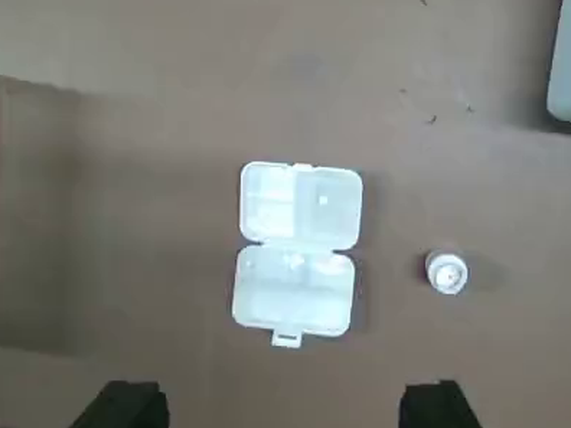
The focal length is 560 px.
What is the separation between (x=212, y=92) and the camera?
52.4 centimetres

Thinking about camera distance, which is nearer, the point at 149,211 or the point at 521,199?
the point at 521,199

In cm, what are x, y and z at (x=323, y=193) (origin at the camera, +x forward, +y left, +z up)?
(49.7, -3.5, 1.8)

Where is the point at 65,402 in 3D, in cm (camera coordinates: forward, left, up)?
(58.9, 22.7, -19.6)

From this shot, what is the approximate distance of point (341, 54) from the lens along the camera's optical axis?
1.644 ft

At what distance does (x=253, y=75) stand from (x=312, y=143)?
82 millimetres

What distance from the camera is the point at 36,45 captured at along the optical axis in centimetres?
54.4

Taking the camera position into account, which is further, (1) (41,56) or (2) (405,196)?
(1) (41,56)

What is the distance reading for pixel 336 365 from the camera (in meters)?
0.539

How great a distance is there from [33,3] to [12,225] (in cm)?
21.6

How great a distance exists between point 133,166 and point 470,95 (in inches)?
12.64

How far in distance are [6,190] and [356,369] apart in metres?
0.388

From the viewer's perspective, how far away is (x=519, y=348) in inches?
20.00

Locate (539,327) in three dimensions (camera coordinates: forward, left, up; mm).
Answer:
(503, -237, -106)

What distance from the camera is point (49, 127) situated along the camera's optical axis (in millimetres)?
553

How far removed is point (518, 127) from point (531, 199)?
0.217 ft

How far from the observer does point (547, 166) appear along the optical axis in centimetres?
48.5

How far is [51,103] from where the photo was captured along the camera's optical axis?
0.549 metres

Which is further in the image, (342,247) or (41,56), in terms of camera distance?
(41,56)

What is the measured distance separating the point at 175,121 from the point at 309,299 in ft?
0.684

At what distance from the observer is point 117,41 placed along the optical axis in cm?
53.1
